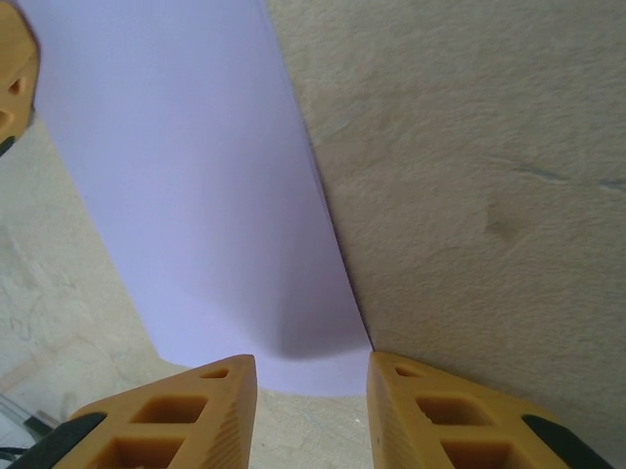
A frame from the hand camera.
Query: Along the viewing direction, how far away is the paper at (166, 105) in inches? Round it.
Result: 4
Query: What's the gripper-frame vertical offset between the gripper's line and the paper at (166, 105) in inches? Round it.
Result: 2 up
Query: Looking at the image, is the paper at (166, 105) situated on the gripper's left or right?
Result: left
